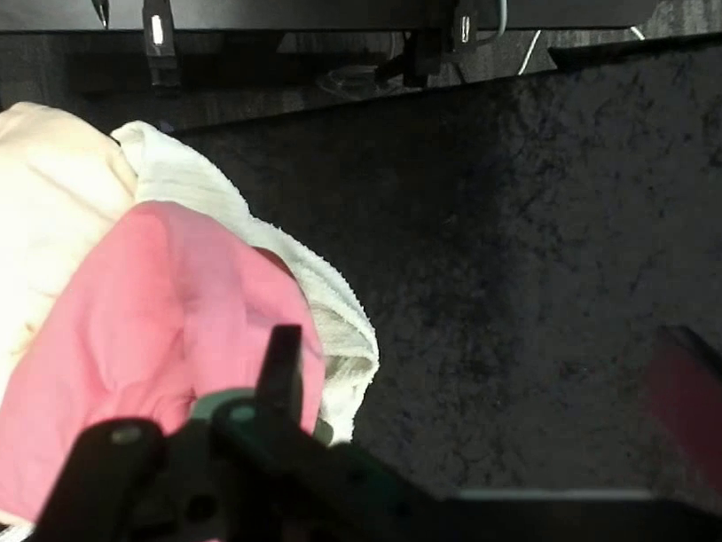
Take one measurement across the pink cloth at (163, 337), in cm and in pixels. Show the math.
Real span ≈ 18.7 cm
Opposite edges: (7, 388), (301, 293)
Span in pixels = √((301 - 7)² + (388 - 293)²) = 309 px
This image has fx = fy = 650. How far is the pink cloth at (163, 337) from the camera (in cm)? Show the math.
Depth = focal length × real span / span in pixels = 650 × 18.7 / 309 = 39.3 cm
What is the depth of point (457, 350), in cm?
54.4
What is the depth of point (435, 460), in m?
0.55
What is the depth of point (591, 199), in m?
0.56
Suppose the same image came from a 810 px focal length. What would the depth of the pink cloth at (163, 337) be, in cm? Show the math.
Depth = focal length × real span / span in pixels = 810 × 18.7 / 309 = 49.0 cm
